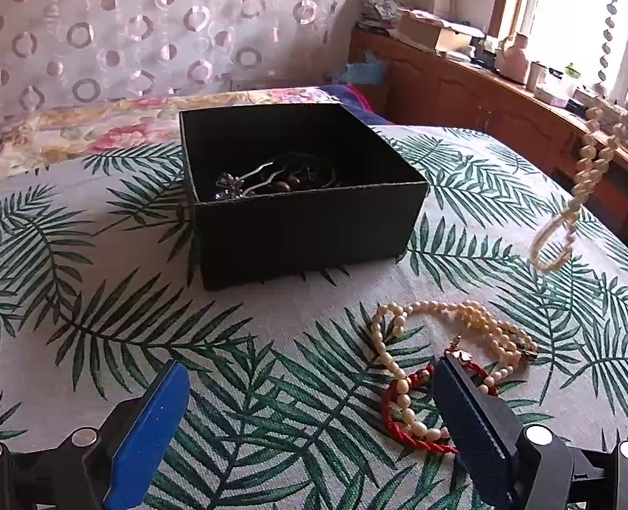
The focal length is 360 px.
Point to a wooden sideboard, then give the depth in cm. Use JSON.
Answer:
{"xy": [517, 112], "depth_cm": 120.8}

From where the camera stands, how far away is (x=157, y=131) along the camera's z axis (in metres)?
1.024

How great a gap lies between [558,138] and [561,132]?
27 millimetres

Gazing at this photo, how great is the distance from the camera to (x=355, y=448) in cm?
13.8

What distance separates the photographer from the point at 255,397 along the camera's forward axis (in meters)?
0.151

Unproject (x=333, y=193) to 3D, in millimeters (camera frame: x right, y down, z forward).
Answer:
(10, -30, 177)

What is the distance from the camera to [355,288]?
0.208 meters

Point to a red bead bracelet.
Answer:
[390,417]

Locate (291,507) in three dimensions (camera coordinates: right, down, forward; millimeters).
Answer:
(-9, 98, 115)

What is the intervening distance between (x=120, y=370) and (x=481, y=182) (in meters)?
0.354

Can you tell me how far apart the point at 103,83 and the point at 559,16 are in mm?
2482

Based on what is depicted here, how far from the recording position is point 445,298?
211mm

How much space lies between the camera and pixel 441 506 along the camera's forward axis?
11.8cm

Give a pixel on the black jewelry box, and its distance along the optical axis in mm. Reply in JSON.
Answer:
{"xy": [300, 220], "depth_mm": 180}

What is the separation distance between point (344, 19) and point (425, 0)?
52.8 centimetres

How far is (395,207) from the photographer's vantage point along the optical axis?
0.199 m

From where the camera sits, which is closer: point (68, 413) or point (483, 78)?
point (68, 413)

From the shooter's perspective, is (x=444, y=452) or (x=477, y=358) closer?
(x=444, y=452)

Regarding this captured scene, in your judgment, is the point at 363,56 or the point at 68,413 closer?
the point at 68,413

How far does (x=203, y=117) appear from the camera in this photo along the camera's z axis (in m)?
0.245
